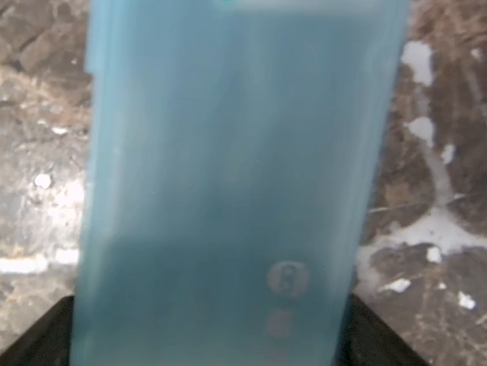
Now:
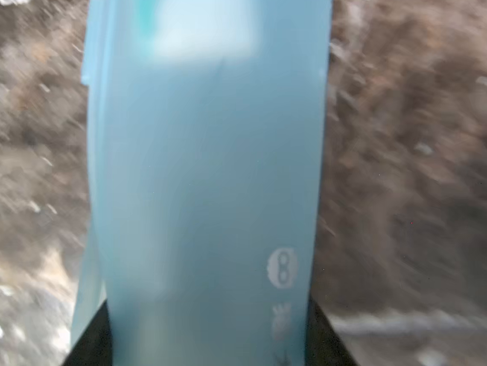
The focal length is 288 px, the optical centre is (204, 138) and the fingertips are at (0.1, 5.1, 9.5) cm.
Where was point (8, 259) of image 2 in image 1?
[61, 83]
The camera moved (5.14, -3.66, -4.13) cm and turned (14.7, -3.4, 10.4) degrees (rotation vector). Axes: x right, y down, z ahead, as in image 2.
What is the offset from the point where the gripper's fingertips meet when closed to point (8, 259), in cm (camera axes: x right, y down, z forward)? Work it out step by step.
Match in image 1: (61, 83)
Lens distortion: small, but non-square pixels can throw off triangulation
Depth by eye ≈ 13.1 cm
Right of the camera ≈ -9.0 cm
Down from the camera ≈ 5.1 cm
From the fingertips = (right, down, depth) − fingertips = (-9.0, 5.1, 13.1) − (0.1, 5.1, 9.5) = (-9.1, 0.0, 3.6) cm
Between the fingers? no
